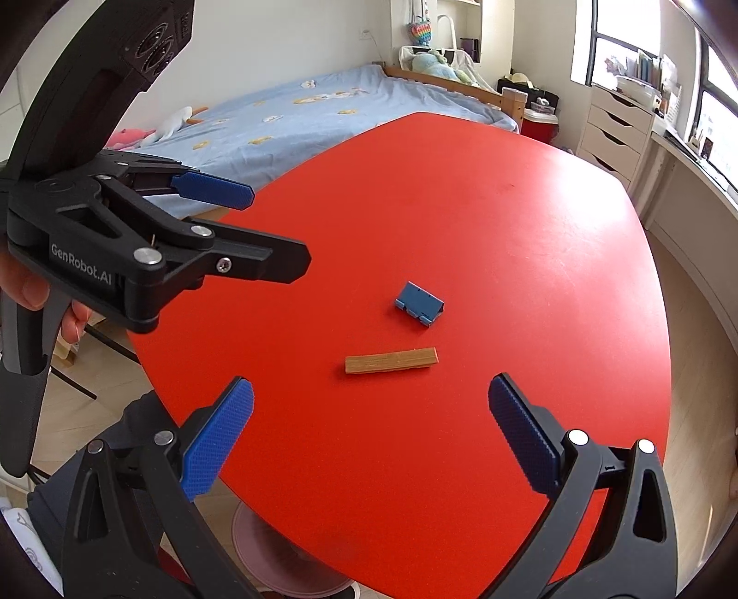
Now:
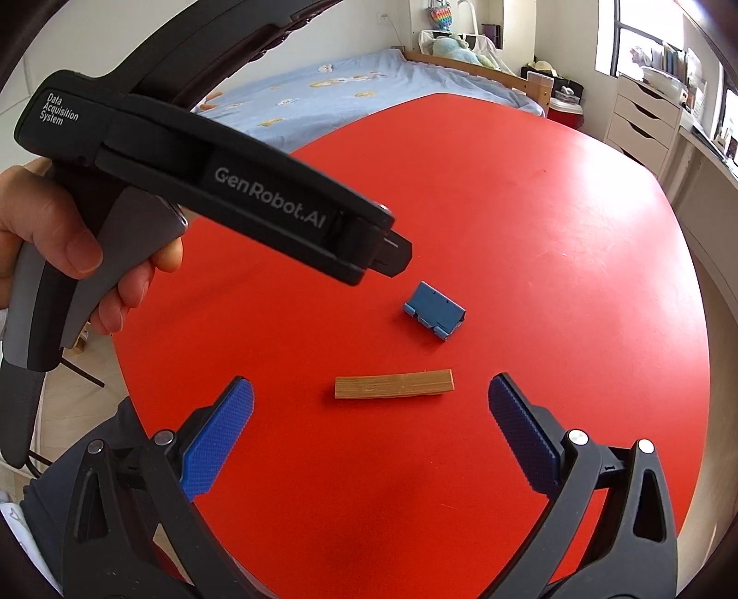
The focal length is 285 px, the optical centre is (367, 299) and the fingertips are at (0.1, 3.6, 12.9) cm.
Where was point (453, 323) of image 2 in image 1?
[435, 313]
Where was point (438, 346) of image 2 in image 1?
[424, 331]
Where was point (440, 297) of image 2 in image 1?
[423, 293]
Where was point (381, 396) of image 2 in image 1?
[382, 369]
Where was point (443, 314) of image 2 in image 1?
[427, 306]
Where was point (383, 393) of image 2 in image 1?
[383, 367]
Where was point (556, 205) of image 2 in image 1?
[522, 215]
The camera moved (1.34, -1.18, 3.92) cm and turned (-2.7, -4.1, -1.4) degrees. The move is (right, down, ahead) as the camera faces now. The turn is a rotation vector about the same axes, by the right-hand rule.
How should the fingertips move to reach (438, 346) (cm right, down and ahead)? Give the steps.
Same point in image 1: (424, 331)
Lens distortion: small
With the camera's turn undone = (424, 331) rotated by (2.7, 4.1, 1.4) degrees = (445, 320)
Disparity in y = 320 - 346 = -26 px
Pixels from centre = 320 - 299 = 21 px
Depth = (focal length · move down - pixels from centre · move ahead) / disparity = (285 · (-1.18) - 21 · 3.92) / (-26) = (-336.3 - 82.32) / (-26) = -418.62 / (-26) = 16.1 cm
Right of the camera = (x - centre x) · depth / focal length = (438 - 367) · 16.1 / 285 = 4.0 cm
Down from the camera = (y - centre y) · depth / focal length = (346 - 299) · 16.1 / 285 = 2.7 cm
From the fingertips = (right, down, depth) - fingertips = (4.0, 2.7, 16.1) - (0.1, 3.6, 12.9) = (3.9, -0.9, 3.2) cm
If I closed now, would that point be between the fingertips? no
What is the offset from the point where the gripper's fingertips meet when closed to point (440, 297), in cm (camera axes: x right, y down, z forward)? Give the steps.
Same point in image 1: (423, 293)
Lens distortion: small
With the camera's turn undone = (423, 293) rotated by (2.7, 4.1, 1.4) degrees = (445, 281)
Disparity in y = 281 - 297 = -16 px
Pixels from centre = 281 - 299 = -18 px
Depth = (focal length · move down - pixels from centre · move ahead) / disparity = (285 · (-1.18) - (-18) · 3.92) / (-16) = (-336.3 - (-70.56)) / (-16) = -265.74 / (-16) = 16.6 cm
Right of the camera = (x - centre x) · depth / focal length = (440 - 367) · 16.6 / 285 = 4.3 cm
Down from the camera = (y - centre y) · depth / focal length = (297 - 299) · 16.6 / 285 = -0.1 cm
From the fingertips = (right, down, depth) - fingertips = (4.3, -0.1, 16.6) - (0.1, 3.6, 12.9) = (4.2, -3.7, 3.7) cm
If I closed now, would that point be between the fingertips? no
